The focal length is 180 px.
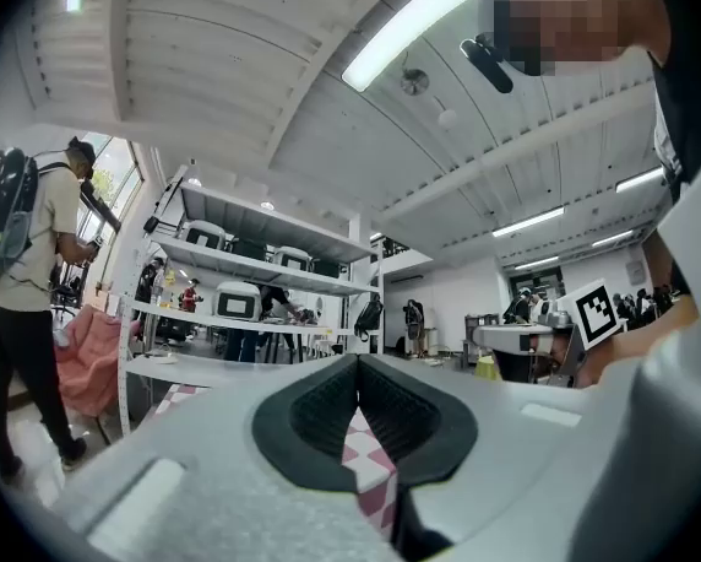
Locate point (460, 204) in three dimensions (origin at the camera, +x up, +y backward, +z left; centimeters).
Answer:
(126.7, -266.8, -184.6)

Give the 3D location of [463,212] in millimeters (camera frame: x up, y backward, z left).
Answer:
(1202, -2875, -2045)

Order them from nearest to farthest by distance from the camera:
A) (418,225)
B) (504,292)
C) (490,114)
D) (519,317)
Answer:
(490,114) < (519,317) < (418,225) < (504,292)

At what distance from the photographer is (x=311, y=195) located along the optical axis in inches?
92.79

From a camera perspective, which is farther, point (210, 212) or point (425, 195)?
point (425, 195)

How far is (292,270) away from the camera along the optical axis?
1.41 metres

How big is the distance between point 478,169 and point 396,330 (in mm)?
5462

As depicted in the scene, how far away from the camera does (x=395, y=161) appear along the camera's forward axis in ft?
6.53

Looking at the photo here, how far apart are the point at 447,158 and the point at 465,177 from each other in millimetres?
322

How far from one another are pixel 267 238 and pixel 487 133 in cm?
269.5

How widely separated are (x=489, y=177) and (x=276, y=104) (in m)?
2.57

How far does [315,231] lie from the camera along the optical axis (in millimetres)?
1636

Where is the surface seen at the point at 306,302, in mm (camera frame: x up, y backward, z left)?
(-697, -5878, 1395)

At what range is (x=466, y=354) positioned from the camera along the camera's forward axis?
422.8 centimetres

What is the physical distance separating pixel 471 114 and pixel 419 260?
3931 mm

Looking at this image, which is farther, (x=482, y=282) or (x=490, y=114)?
(x=482, y=282)

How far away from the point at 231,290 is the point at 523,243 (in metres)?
5.81

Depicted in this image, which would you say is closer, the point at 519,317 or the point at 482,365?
the point at 482,365

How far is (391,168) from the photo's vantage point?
211.6cm

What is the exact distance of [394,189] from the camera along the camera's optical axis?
2514mm

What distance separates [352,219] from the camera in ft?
9.26

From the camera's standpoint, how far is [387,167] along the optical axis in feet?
6.92

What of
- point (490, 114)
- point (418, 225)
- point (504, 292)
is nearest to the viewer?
point (490, 114)
